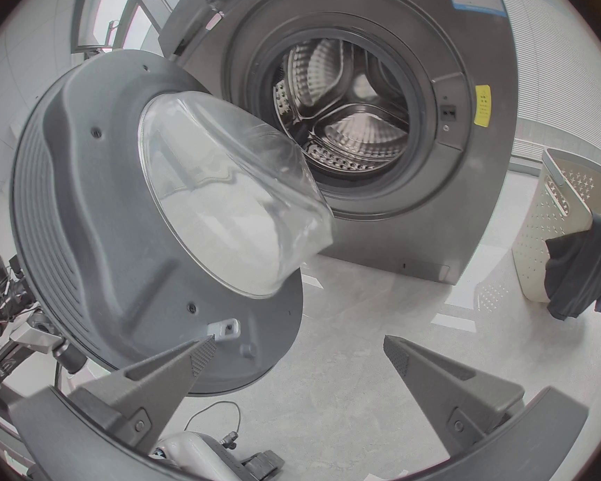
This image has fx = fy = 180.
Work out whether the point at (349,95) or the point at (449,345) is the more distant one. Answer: the point at (349,95)
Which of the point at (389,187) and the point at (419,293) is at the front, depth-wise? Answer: the point at (389,187)
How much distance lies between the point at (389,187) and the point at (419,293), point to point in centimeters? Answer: about 36.2 cm
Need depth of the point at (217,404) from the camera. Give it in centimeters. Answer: about 44.7 cm
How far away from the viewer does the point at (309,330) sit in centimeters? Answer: about 53.2 cm
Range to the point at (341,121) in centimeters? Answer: about 50.8 cm
